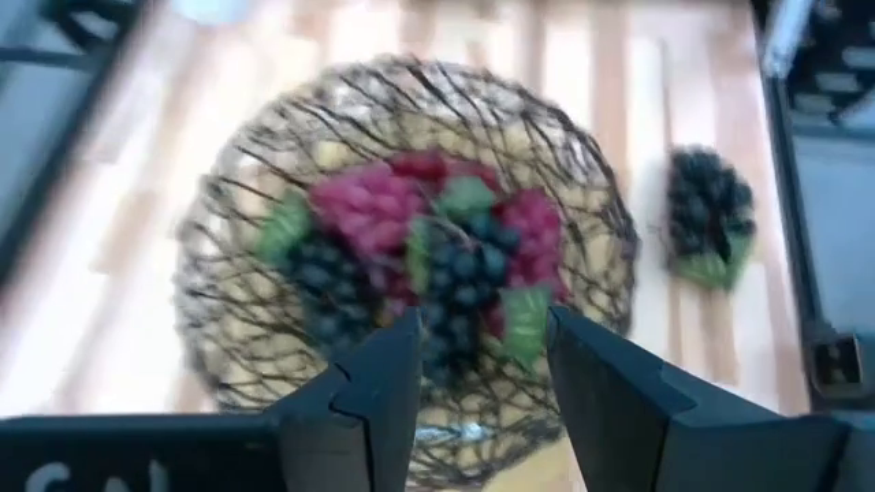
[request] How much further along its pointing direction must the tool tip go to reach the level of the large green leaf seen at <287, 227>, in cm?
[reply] approx. 23.1 centimeters
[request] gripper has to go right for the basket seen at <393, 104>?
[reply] no
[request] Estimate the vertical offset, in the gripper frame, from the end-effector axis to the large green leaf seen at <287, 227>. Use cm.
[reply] down 4.5 centimeters
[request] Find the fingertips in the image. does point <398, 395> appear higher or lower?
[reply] lower
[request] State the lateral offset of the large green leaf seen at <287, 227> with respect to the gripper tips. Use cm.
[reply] left 13.0 centimeters
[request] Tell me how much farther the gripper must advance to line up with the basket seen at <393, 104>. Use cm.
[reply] approx. 30.8 centimeters
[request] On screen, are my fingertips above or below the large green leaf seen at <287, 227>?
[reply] below
